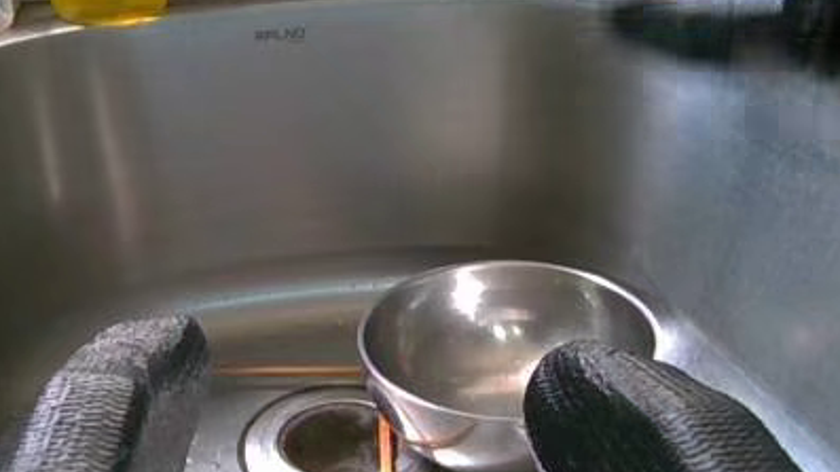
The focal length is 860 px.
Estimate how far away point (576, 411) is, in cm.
9.3
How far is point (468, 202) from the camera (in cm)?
52.9
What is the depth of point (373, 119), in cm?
51.5
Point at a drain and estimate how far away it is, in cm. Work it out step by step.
Pixel: (312, 456)
Edges: (244, 450), (375, 450)
Size in the image = 375 - 244 = 131 px
Physical size ≈ 7.0 cm
Distance from the camera = focal length * physical size / size in the image = 860 * 7.0 / 131 = 46.0 cm
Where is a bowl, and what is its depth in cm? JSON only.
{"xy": [453, 343], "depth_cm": 46.2}
